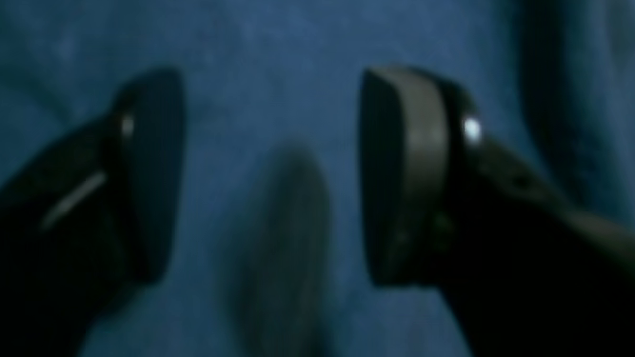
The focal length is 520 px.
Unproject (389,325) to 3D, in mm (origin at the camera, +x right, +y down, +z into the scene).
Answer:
(21, 43, 161)

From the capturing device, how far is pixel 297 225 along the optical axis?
15.0 cm

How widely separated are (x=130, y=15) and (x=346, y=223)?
85 millimetres

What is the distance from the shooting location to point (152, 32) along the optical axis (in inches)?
5.43

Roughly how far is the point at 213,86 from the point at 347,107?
38mm

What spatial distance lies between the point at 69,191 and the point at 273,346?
8.5 cm

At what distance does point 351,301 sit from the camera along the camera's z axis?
155 mm

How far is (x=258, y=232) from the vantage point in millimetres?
146

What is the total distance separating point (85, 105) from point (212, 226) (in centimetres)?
4.7

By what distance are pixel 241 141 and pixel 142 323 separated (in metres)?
0.054

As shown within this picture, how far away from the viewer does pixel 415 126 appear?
0.285ft

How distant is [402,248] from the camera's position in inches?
3.76

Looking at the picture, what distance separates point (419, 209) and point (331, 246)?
66 millimetres

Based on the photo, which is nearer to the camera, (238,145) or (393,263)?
(393,263)

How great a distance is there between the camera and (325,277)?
0.152 meters

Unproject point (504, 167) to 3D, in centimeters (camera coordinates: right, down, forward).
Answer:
(2.9, -0.2, 8.5)

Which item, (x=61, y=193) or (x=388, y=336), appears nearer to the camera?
(x=61, y=193)

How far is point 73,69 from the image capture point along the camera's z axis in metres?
0.128

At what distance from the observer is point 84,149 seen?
0.084m

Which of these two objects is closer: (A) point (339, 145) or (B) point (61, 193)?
(B) point (61, 193)

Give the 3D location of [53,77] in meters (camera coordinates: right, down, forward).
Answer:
(-0.067, -0.026, 0.126)
